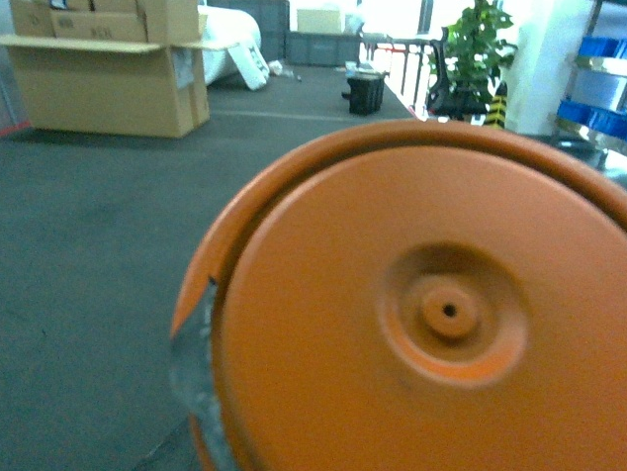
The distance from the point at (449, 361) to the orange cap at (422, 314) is 14 mm.
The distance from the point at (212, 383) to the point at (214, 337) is 12 mm.
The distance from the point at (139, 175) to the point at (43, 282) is 419 mm.
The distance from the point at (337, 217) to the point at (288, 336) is 36 mm.
